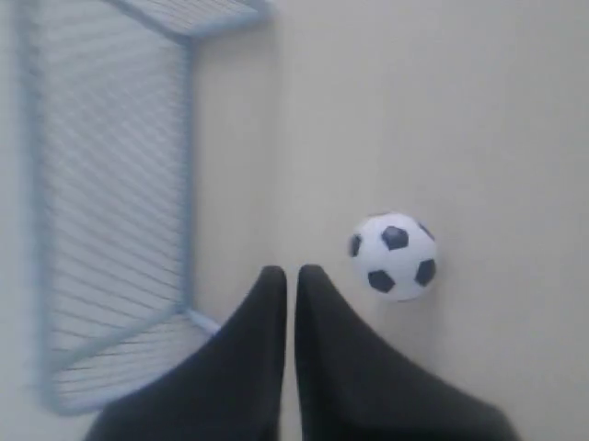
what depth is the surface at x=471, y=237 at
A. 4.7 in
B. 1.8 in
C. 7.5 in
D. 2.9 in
C.

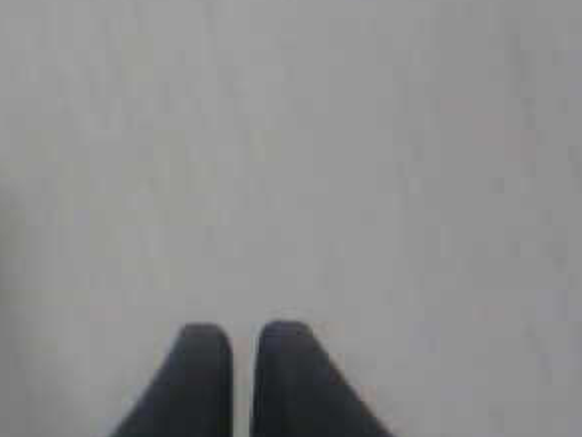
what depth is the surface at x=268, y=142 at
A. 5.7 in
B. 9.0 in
A.

